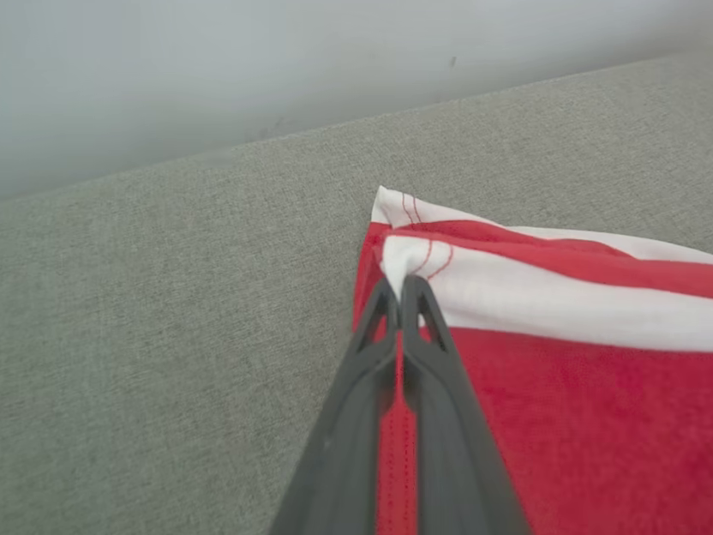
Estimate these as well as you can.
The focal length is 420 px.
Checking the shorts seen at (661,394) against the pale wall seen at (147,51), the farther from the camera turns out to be the pale wall.
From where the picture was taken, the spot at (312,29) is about 29 cm away.
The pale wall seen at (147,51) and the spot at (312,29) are 11 cm apart.
